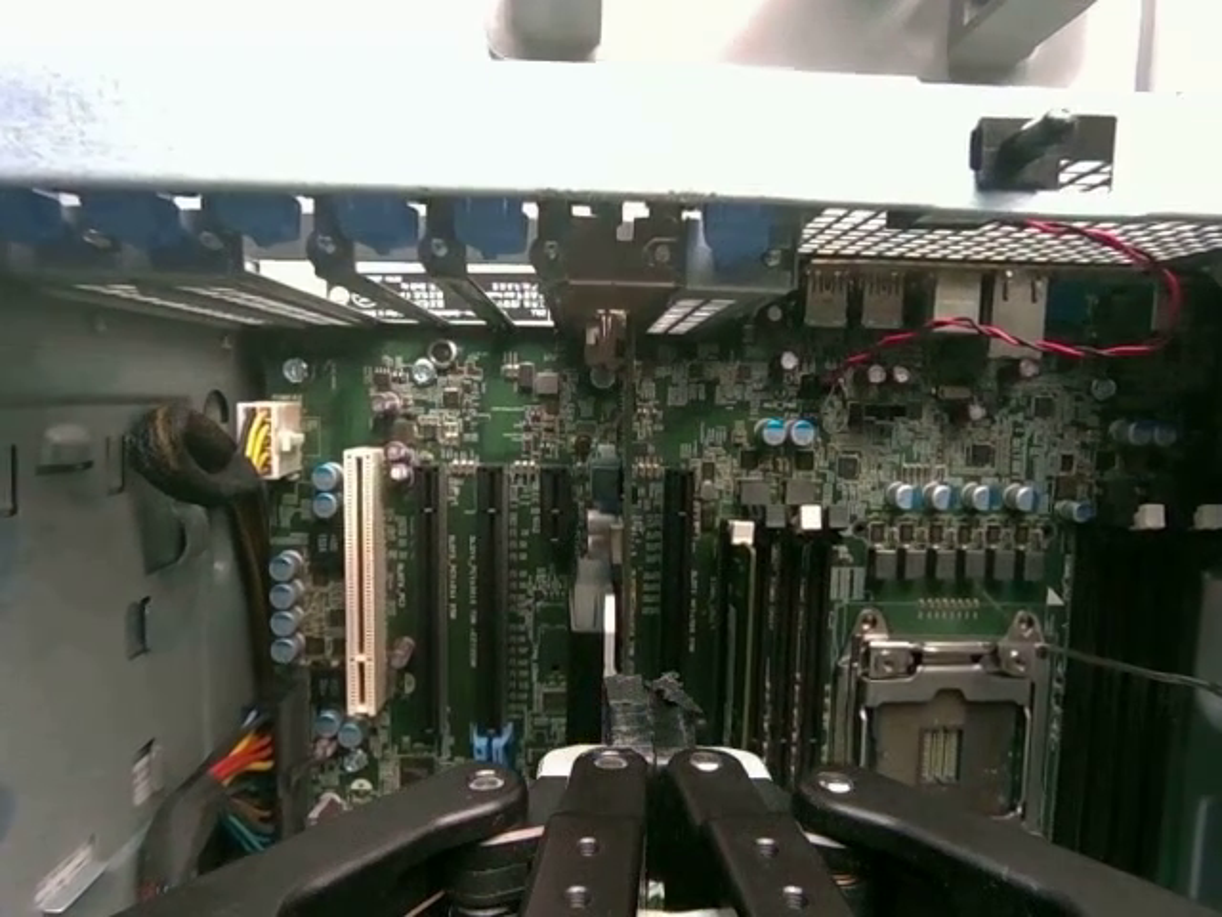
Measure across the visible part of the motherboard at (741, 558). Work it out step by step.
Real size ~ 27.1 cm
Edge pixels: (278, 551), (1072, 563)
Size in the image = sqrt((1072 - 278)**2 + (563 - 551)**2) = 794 px
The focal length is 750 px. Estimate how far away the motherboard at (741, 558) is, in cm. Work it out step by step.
Depth = focal length * real size / size in the image = 750 * 27.1 / 794 = 25.6 cm
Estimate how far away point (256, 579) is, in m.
0.245
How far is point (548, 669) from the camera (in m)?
0.256
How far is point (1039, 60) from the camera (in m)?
0.260
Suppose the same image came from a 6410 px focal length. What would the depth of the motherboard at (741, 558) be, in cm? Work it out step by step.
Depth = focal length * real size / size in the image = 6410 * 27.1 / 794 = 218.8 cm
